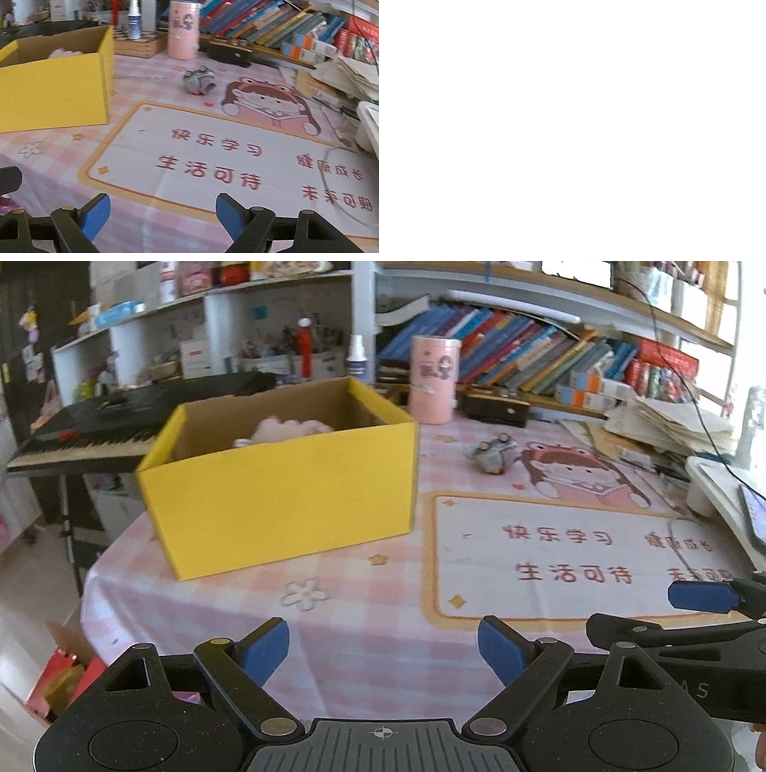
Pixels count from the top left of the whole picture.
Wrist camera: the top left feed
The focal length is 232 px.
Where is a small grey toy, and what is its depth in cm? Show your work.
Pixel: (199, 80)
Edges: (183, 86), (215, 77)
Apparent span = √((215 - 183)² + (86 - 77)²) = 33 px
Actual span ≈ 6.3 cm
Distance = focal length · actual span / apparent span = 232 · 6.3 / 33 = 44.3 cm
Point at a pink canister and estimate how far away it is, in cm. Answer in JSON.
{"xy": [184, 29], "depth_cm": 54.4}
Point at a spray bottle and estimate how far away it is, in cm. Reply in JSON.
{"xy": [134, 19], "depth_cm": 56.2}
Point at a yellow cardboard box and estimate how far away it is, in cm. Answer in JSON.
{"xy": [43, 97], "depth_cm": 30.8}
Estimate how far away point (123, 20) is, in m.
0.842
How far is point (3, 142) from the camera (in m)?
0.315
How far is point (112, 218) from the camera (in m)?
0.253
